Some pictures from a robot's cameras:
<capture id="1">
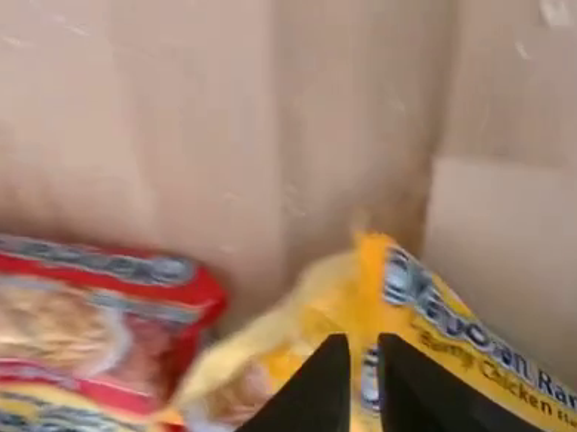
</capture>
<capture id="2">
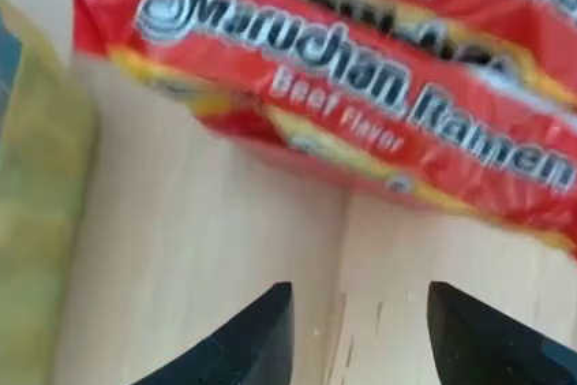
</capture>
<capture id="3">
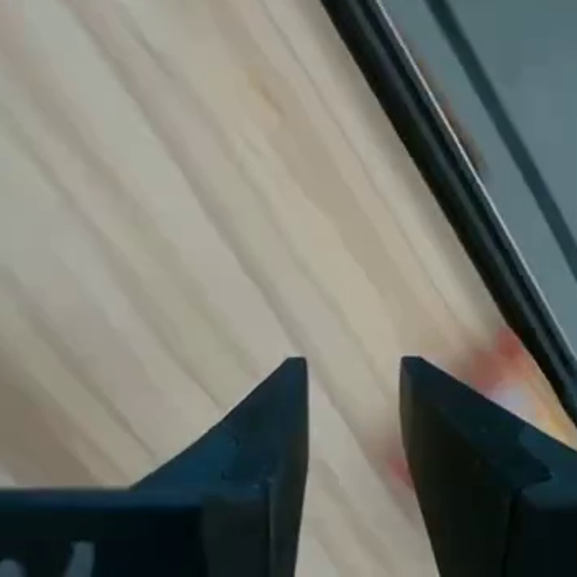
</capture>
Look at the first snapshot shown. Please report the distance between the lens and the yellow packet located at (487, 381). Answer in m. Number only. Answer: 0.129
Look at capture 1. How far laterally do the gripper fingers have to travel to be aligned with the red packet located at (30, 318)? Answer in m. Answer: 0.116 left
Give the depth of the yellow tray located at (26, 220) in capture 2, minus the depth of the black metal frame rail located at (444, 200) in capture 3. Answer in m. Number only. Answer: -0.192
